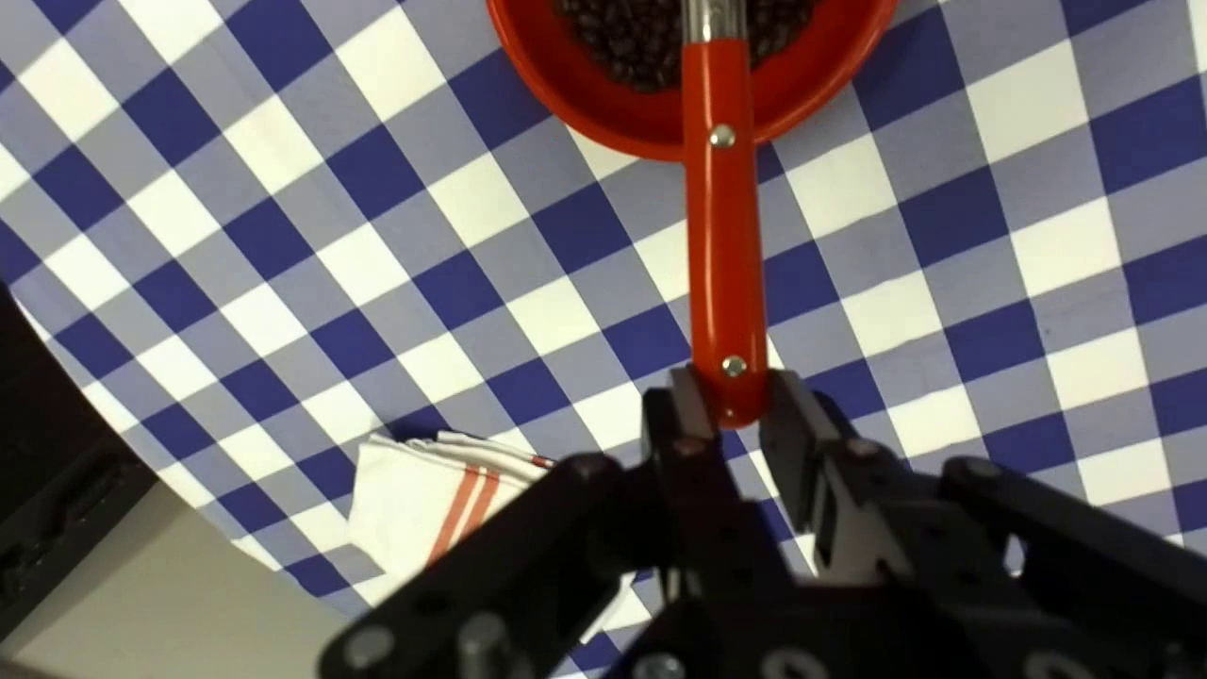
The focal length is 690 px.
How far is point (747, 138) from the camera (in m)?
0.157
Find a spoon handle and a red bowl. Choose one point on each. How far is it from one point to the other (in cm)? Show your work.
Spoon handle: pixel (725, 245), depth ≈ 15.8 cm
Red bowl: pixel (588, 118), depth ≈ 29.7 cm
Difference in the image plane ≈ 8.1 cm
Depth difference = 29.7 − 15.8 = 13.9 cm
Straight-line distance = √(difference in the image plane² + depth difference²) = √(8.1² + 13.9²) = 16.1 cm
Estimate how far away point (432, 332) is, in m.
0.430
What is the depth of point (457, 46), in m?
0.341
